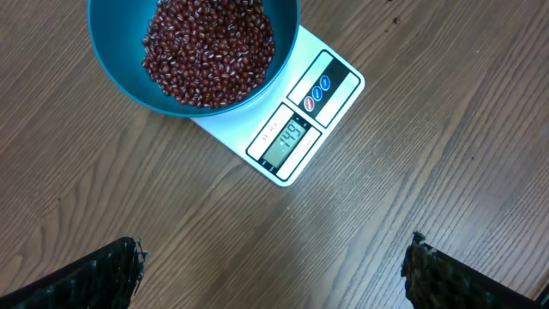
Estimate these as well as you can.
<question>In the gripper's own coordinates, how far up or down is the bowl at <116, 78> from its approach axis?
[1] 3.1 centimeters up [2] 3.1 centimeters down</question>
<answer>1</answer>
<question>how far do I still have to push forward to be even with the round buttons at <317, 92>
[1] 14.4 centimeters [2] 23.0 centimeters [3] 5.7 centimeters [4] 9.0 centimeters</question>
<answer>2</answer>
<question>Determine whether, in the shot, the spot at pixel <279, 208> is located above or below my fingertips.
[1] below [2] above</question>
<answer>2</answer>
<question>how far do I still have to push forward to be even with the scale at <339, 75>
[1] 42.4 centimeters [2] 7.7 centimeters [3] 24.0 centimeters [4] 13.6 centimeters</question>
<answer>3</answer>
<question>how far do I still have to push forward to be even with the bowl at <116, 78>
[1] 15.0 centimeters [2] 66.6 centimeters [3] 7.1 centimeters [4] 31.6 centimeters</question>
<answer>1</answer>
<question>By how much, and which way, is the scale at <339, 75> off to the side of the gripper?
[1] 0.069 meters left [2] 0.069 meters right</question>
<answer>2</answer>
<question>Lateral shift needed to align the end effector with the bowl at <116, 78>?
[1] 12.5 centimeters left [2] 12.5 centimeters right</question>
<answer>1</answer>
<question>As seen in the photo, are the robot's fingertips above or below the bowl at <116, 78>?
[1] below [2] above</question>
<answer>1</answer>
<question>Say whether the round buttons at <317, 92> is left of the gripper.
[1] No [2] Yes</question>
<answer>1</answer>
